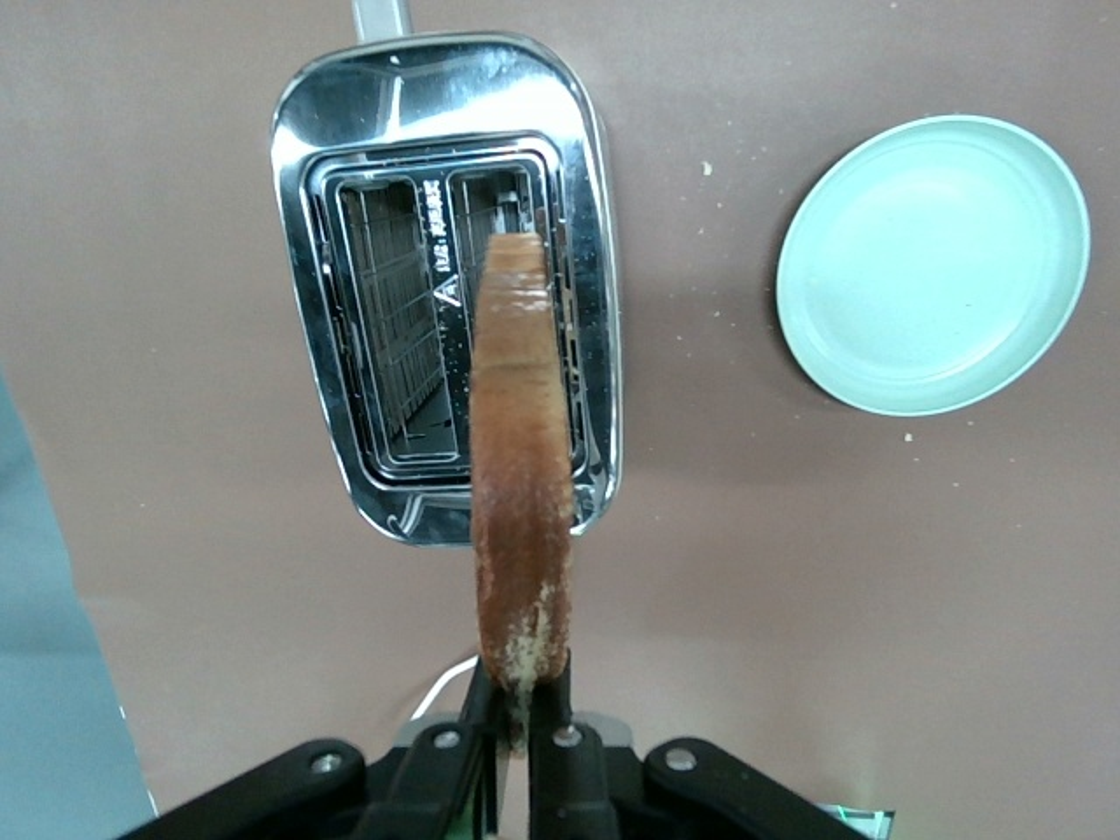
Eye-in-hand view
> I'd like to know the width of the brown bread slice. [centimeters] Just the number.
1.8
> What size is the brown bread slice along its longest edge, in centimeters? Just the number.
11.3
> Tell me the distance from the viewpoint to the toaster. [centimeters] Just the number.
30.2
